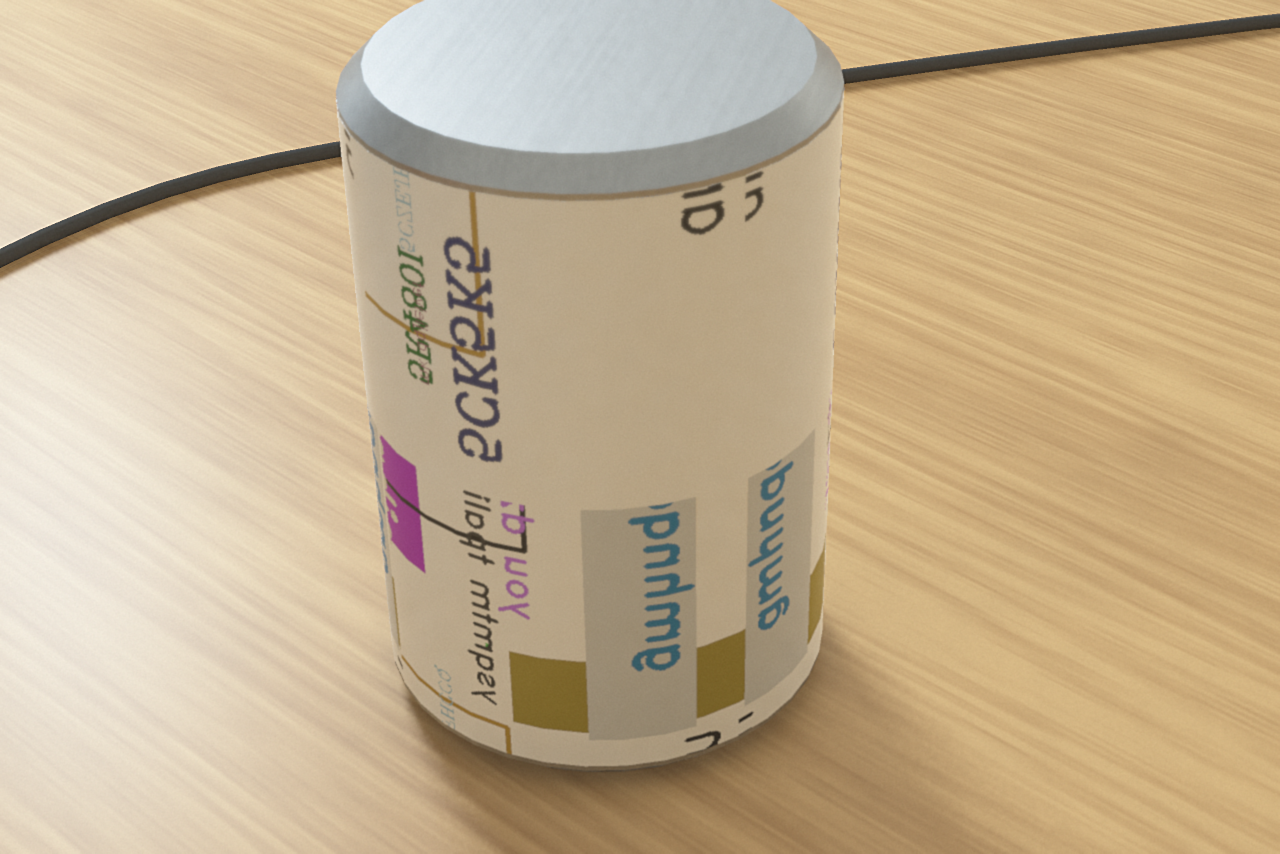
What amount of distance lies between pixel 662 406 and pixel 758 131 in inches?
1.61

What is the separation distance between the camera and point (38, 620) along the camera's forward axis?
37.8 cm

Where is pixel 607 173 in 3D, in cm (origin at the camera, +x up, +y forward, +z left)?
(3.3, 28.1, 0.4)

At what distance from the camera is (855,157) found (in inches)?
20.68

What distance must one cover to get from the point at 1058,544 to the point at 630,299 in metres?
0.134

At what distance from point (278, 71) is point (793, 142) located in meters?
0.311

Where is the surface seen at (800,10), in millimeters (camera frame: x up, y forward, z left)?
(118, 603, -45)

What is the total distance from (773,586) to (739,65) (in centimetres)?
8.1

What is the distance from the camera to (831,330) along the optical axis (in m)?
0.324

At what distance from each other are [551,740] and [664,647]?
0.084 ft

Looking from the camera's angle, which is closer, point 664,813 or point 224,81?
point 664,813

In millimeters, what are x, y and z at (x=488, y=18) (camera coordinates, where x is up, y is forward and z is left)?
(61, 320, 23)

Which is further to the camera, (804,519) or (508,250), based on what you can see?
(804,519)

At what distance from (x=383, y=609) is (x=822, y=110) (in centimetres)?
13.2

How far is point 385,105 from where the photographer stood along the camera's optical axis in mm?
295

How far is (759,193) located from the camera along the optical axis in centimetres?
29.0

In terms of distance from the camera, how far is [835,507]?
402 mm

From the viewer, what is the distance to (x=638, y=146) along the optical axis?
11.15 inches

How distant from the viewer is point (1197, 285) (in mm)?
470

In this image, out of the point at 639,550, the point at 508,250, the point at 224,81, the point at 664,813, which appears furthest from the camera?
the point at 224,81

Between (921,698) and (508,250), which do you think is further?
(921,698)

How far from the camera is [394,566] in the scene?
0.340 m

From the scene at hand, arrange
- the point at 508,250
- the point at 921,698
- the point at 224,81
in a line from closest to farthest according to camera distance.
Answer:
the point at 508,250, the point at 921,698, the point at 224,81
